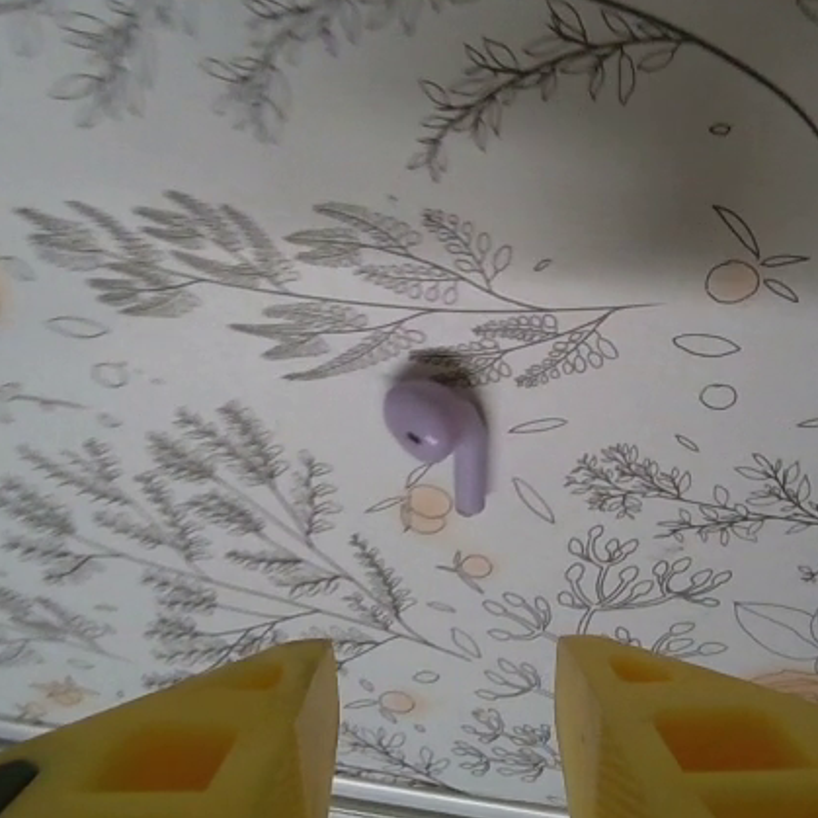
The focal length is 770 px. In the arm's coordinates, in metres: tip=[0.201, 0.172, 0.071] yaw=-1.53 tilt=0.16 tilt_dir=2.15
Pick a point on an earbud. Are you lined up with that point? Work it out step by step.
Earbud: pixel (434, 420)
Going straight down, the gripper lands at: (483, 418)
Gap right in the picture ≈ -0.009 m
Gap up in the picture ≈ 0.002 m
Picture right, in the arm's axes = (cos(yaw), sin(yaw)) = (cos(-1.53), sin(-1.53)) = (0.041, -0.999)
Picture up, in the arm's axes = (-sin(yaw), cos(yaw)) = (0.999, 0.041)
Move = gap right × picture right + gap up × picture up = -0.009 × (0.041, -0.999) + 0.002 × (0.999, 0.041) = (0.002, 0.009) m
New position = tip + move = (0.201, 0.172) + (0.002, 0.009) = (0.203, 0.181) m
Distance to move = √(0.002² + 0.009²) = 0.009 m
Lined up (within 0.02 m)? 0.009 < 0.02, so yes
